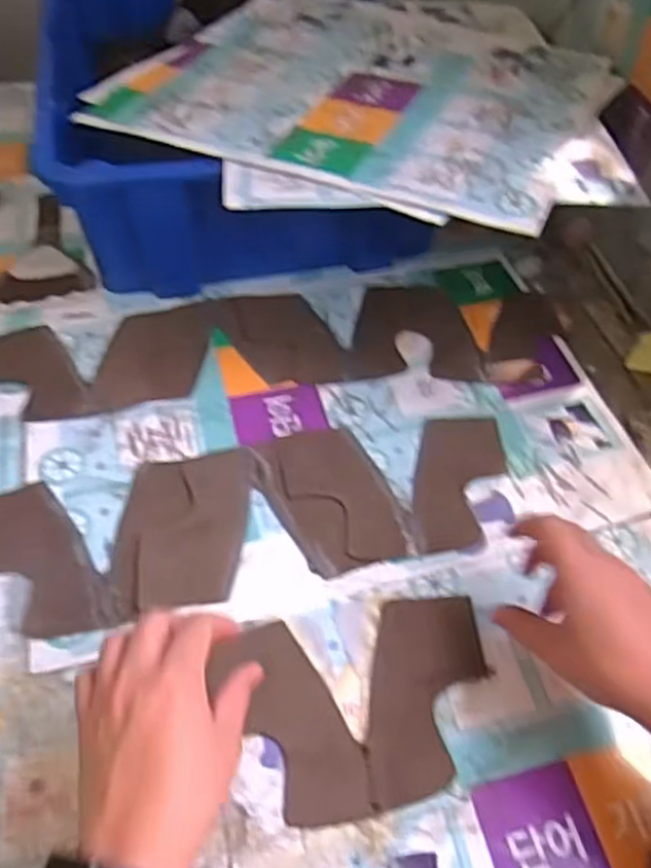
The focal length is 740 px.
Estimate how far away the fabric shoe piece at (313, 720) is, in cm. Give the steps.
Opposite edges: (210, 694), (480, 646)
Physical size ≈ 19.2 cm
Size in pixels = √((480 - 210)² + (694 - 646)²) = 274 px
Depth = focal length × physical size / size in pixels = 740 × 19.2 / 274 = 51.9 cm
